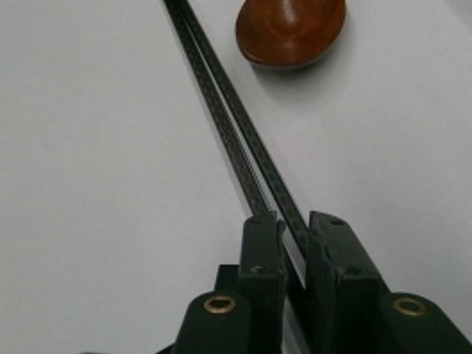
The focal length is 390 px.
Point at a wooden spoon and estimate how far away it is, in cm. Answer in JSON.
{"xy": [286, 29], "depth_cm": 15.7}
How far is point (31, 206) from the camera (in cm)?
13.6
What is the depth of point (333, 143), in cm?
14.1
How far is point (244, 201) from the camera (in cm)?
12.4
